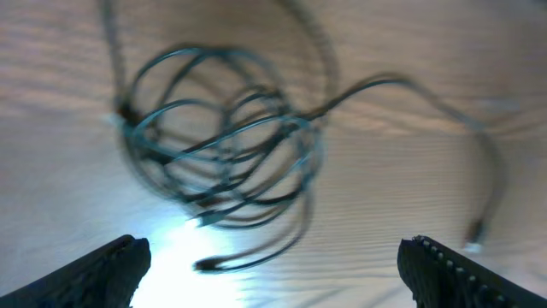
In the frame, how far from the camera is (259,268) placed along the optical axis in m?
0.285

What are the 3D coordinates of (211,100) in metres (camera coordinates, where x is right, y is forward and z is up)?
(-0.059, 0.257, 0.050)

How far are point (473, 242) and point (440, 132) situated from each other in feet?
0.538

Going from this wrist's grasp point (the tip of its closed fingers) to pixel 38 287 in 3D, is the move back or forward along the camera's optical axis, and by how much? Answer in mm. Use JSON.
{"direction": "back", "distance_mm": 35}

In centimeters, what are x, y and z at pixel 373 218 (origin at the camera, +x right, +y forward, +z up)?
(11.3, 32.1, -7.4)

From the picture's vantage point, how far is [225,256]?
0.896ft

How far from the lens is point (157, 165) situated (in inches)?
9.76

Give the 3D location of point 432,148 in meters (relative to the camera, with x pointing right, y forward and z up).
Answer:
(0.191, 0.338, 0.007)

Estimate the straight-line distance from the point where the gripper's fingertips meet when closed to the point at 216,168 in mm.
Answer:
178

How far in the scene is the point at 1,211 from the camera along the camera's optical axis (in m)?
0.217

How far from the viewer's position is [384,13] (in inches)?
11.94

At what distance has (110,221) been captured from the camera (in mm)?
240

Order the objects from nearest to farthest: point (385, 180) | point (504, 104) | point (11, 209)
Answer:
point (11, 209), point (385, 180), point (504, 104)

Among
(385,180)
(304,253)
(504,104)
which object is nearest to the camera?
(304,253)

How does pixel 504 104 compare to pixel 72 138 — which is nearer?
pixel 72 138

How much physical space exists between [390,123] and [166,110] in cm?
23.9

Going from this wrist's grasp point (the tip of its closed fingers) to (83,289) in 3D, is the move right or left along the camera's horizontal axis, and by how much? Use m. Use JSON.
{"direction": "left", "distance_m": 0.047}

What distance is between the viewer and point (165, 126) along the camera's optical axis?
0.811 feet

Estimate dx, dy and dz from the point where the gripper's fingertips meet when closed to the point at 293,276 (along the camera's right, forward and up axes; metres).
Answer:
(0.020, 0.202, -0.097)

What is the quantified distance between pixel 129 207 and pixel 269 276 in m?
0.154

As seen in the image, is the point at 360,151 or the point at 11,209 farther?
the point at 360,151

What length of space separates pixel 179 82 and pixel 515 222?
1.583 feet

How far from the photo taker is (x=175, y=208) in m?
0.256

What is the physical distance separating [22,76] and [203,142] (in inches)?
5.75

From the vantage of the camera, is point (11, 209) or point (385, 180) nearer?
point (11, 209)

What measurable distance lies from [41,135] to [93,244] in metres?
0.099

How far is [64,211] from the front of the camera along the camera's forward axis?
229 mm
